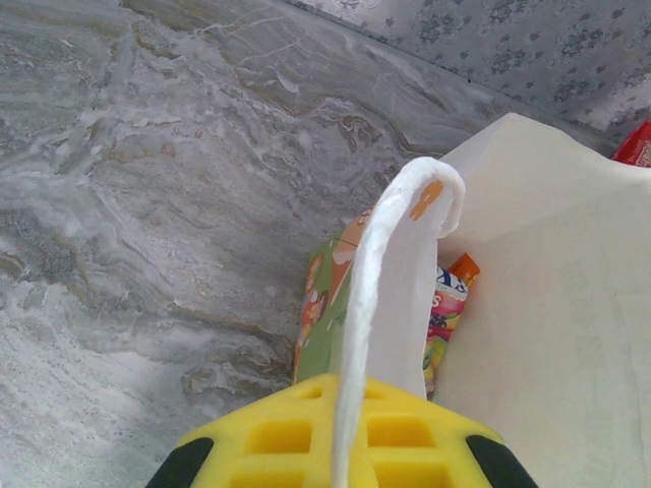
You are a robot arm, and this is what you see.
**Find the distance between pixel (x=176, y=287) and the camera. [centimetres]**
The camera is 35.0 cm from pixel (x=176, y=287).

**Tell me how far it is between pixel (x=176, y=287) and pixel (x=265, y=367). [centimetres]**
~10.7 cm

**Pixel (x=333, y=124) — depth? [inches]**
Somewhere near 17.9 in.

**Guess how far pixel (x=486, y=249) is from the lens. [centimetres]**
Pixel (x=486, y=249) sits about 32.1 cm away.

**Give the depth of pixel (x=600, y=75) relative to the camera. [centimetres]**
54.8 cm or so.

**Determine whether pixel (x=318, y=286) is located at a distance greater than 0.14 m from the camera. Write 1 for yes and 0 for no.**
1

